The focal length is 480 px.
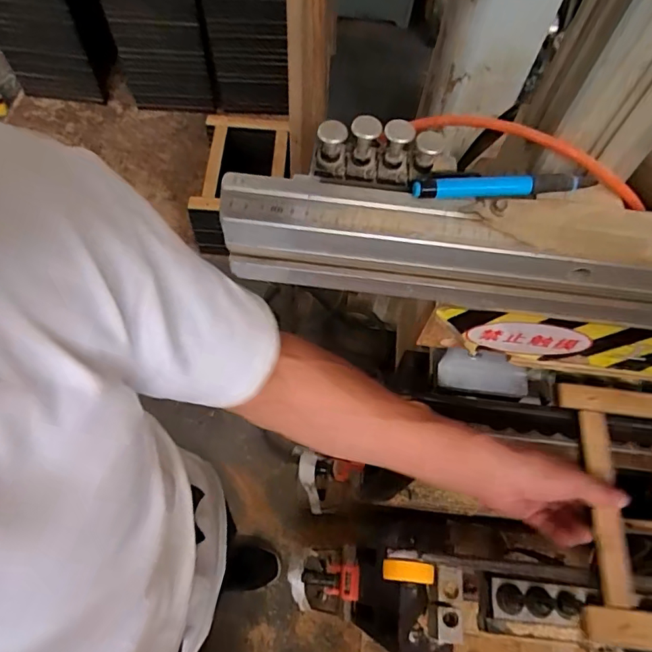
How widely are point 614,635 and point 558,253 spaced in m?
0.356

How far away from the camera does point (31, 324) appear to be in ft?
0.647

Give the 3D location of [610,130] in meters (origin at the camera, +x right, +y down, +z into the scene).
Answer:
(0.176, -0.122, 0.298)

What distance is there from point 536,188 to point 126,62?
3.841 ft

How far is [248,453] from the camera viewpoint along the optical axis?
147.1 centimetres

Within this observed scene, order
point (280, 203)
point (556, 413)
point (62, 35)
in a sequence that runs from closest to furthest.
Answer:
point (280, 203) → point (556, 413) → point (62, 35)

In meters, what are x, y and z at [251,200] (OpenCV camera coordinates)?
(-0.050, -0.084, 0.320)

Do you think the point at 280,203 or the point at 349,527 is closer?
the point at 280,203

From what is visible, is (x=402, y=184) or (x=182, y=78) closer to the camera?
(x=402, y=184)

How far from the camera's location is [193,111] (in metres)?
1.218

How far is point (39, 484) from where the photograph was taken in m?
0.202

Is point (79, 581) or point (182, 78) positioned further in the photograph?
point (182, 78)

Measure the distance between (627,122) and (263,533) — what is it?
1375 millimetres

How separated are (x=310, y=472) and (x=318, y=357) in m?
0.681

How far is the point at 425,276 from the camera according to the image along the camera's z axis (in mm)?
354

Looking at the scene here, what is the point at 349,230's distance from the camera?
0.318m

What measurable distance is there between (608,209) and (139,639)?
44.8 cm

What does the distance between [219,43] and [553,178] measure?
3.309 ft

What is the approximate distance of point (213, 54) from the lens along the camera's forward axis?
3.636 ft

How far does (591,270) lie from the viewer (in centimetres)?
32.6

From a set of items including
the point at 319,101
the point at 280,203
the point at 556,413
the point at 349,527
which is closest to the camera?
the point at 280,203

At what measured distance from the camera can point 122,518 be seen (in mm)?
279

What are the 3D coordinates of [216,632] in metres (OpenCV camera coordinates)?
(-0.291, 0.814, 1.277)
